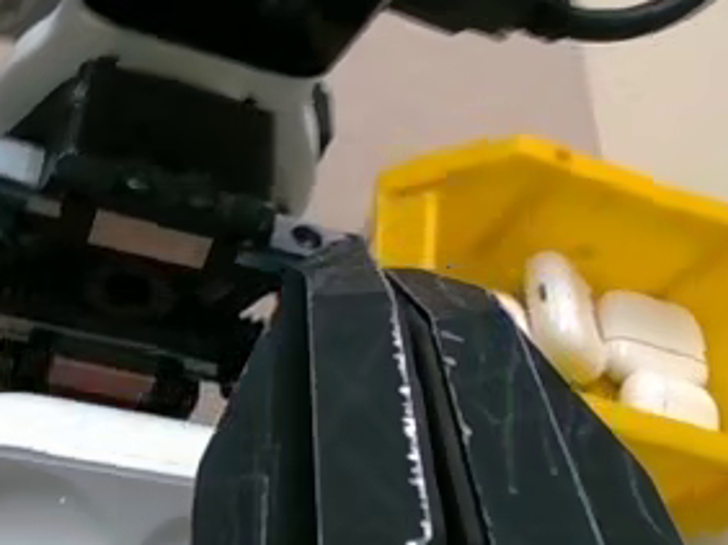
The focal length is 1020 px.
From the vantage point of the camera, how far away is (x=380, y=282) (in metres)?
0.078

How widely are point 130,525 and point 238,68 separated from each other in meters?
0.070

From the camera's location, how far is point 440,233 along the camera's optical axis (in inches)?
15.99

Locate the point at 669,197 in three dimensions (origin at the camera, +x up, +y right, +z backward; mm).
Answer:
(29, 117, -395)

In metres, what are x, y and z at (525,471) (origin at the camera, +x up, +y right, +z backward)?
(-0.012, 0.010, -0.066)

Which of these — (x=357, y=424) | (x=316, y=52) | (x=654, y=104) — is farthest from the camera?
(x=654, y=104)

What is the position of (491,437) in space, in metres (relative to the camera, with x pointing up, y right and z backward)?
(-0.011, 0.008, -0.067)

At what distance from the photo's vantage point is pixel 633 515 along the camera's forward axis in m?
0.066

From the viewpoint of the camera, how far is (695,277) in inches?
16.75

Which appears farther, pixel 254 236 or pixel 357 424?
pixel 254 236

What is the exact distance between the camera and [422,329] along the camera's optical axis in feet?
0.253

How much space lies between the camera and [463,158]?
386mm

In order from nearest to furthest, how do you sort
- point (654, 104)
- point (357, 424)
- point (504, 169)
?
point (357, 424)
point (504, 169)
point (654, 104)

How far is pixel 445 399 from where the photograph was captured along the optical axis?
0.070 meters

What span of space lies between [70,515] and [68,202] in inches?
1.87

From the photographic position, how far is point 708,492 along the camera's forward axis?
15.25 inches

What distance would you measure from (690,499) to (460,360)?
0.351 meters

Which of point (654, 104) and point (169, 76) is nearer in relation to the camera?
point (169, 76)

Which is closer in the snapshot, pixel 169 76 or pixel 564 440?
pixel 564 440

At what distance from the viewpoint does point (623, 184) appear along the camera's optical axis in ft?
1.272

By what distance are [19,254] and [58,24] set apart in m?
0.036

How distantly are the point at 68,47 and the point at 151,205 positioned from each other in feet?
0.097

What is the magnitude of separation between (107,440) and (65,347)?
51mm
